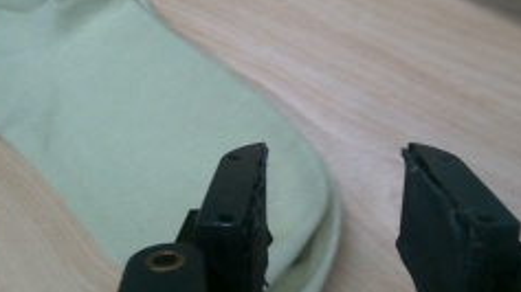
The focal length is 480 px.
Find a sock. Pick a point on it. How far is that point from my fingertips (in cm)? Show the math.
Where the fingertips would meet: pixel (333, 179), depth ~ 11.2 cm
Sock: pixel (71, 75), depth ~ 20.3 cm
Forward = object depth - fingertip depth = 20.3 - 11.2 = 9.1 cm
Right of the fingertips ~ -10.4 cm
Down from the fingertips ~ -3.9 cm
Distance = sqrt(forward**2 + right**2 + down**2) = sqrt(9.1**2 + (-10.4)**2 + (-3.9)**2) = 14.4 cm
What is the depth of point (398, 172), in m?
0.16
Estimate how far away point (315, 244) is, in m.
0.16
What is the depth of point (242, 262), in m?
0.07
